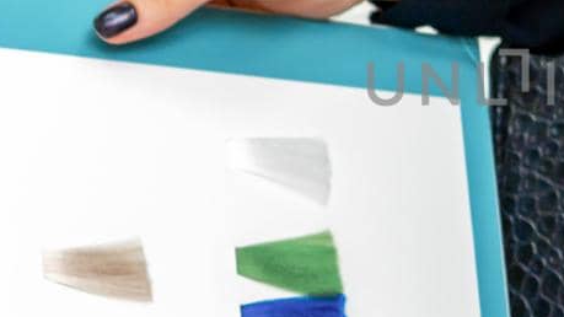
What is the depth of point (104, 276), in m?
1.807
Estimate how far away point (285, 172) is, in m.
1.884
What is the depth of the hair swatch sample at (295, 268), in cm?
185.7
